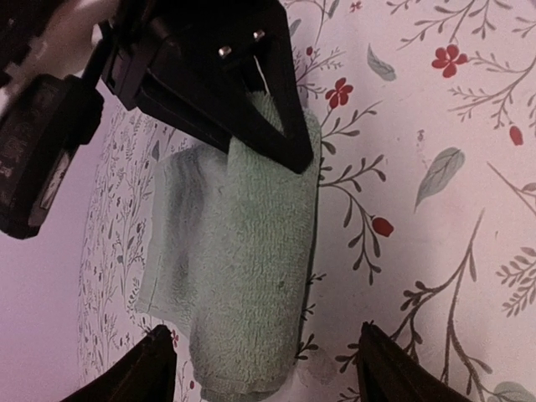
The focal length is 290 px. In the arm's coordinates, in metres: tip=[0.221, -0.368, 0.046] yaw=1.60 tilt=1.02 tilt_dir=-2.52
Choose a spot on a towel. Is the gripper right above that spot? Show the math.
Towel: pixel (235, 213)
Where the gripper would land: (325, 329)
Error right in the picture ~ -0.012 m
Error up in the picture ~ 0.049 m
Picture right, in the arm's axes = (cos(yaw), sin(yaw)) = (cos(1.60), sin(1.60)) = (-0.029, 1.000)
Picture up, in the arm's axes = (-sin(yaw), cos(yaw)) = (-1.000, -0.029)
Move = error right * picture right + error up * picture up = -0.012 * (-0.029, 1.000) + 0.049 * (-1.000, -0.029) = (-0.049, -0.013) m
New position = tip + move = (0.221, -0.368) + (-0.049, -0.013) = (0.172, -0.381) m
Distance to move = sqrt((-0.049)**2 + (-0.013)**2) = 0.051 m
Lined up (within 0.02 m)? 0.051 >= 0.02, so no
